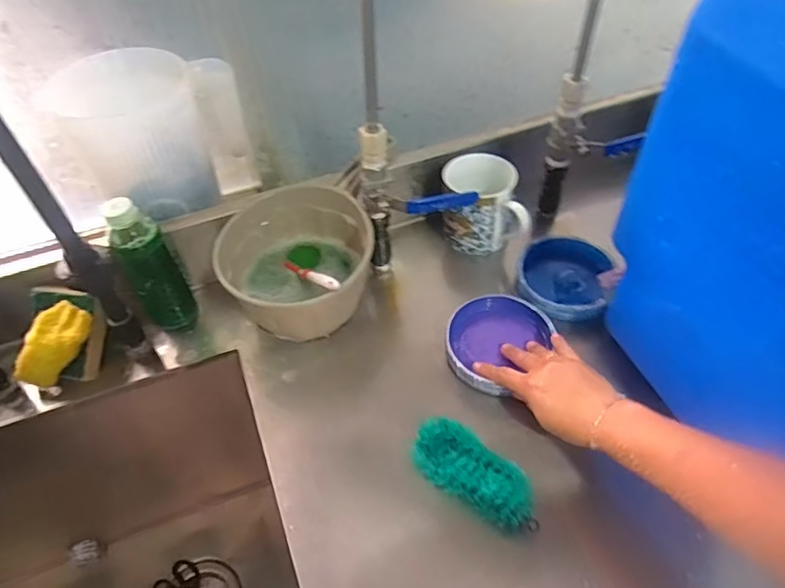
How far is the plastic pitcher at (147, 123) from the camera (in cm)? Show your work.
Opposite edges: (37, 102), (241, 104)
Physical size across the line of sight ≈ 23.7 cm
Size in the image = √((241 − 37)² + (104 − 102)²) = 204 px
Focal length ≈ 560 px
Depth = focal length × physical size / size in the image = 560 × 23.7 / 204 = 65.1 cm
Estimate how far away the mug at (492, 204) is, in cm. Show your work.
Opposite edges: (486, 153), (486, 255)
Physical size across the line of sight ≈ 13.1 cm
Size in the image = 255 − 153 = 102 px
Depth = focal length × physical size / size in the image = 560 × 13.1 / 102 = 71.9 cm
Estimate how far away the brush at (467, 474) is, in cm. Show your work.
Opposite edges: (414, 441), (537, 524)
Physical size across the line of sight ≈ 14.2 cm
Size in the image = √((537 − 414)² + (524 − 441)²) = 148 px
Depth = focal length × physical size / size in the image = 560 × 14.2 / 148 = 53.7 cm
